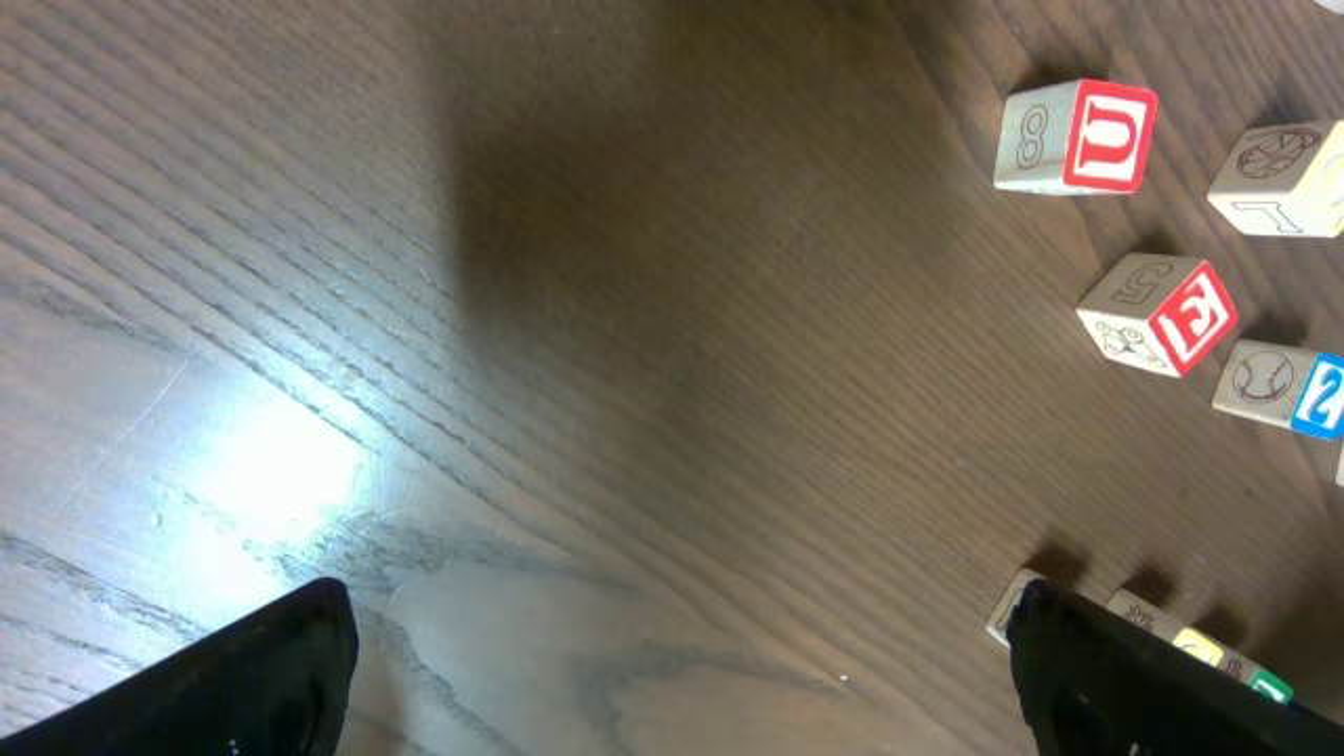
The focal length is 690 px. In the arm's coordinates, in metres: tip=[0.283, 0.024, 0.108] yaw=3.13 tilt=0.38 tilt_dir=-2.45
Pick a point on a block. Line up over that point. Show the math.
Block: pixel (1076, 135)
Where the gripper would land: (558, 407)
Offset right in the picture ≈ 0.149 m
Offset up in the picture ≈ 0.083 m
Picture right, in the arm's axes = (cos(yaw), sin(yaw)) = (cos(3.13), sin(3.13)) = (-1.000, 0.012)
Picture up, in the arm's axes = (-sin(yaw), cos(yaw)) = (-0.012, -1.000)
Move = offset right × picture right + offset up × picture up = 0.149 × (-1.000, 0.012) + 0.083 × (-0.012, -1.000) = (-0.150, -0.081) m
New position = tip + move = (0.283, 0.024) + (-0.150, -0.081) = (0.133, -0.057) m
Distance to move = √((-0.150)² + (-0.081)²) = 0.170 m
Lined up before moving (within 0.02 m)? 0.170 ≥ 0.02, so no
